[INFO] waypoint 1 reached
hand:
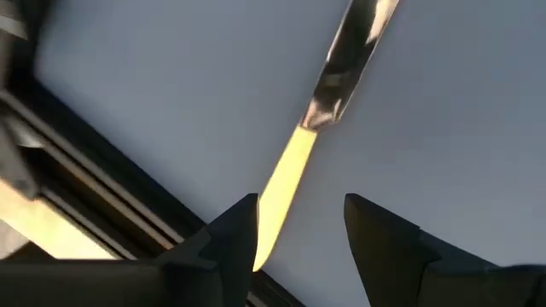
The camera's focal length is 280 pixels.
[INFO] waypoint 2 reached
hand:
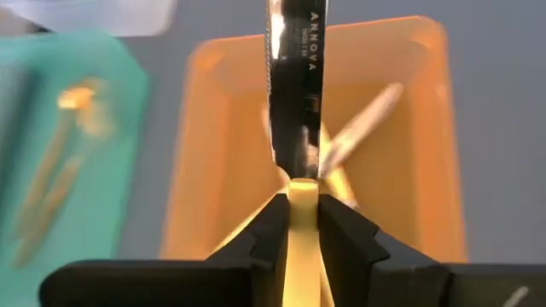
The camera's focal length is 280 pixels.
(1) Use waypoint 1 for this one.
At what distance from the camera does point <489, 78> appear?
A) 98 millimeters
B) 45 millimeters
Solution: A
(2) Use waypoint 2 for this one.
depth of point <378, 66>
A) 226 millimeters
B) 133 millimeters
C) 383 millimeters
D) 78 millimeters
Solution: A
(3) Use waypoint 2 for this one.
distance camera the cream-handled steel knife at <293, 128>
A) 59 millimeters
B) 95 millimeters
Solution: B
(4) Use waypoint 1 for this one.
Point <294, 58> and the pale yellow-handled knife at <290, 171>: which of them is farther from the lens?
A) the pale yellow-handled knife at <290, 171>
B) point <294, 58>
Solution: A
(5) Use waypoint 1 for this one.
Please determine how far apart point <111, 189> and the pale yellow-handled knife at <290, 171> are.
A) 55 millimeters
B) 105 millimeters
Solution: B
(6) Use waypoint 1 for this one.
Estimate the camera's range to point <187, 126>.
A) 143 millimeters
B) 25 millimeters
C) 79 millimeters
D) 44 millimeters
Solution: A
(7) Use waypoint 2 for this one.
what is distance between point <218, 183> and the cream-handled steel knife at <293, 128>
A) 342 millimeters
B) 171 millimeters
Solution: B
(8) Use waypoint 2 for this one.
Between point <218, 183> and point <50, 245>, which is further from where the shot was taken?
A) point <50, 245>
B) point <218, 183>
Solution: A
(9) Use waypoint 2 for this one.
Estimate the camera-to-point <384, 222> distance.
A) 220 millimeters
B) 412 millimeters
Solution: A
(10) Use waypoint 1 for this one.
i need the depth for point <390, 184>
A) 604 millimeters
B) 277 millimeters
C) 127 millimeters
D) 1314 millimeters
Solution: C
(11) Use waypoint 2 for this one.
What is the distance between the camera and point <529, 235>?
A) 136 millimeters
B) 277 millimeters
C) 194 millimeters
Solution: C
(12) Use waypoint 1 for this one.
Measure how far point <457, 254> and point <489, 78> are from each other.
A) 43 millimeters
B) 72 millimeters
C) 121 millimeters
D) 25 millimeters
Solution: B
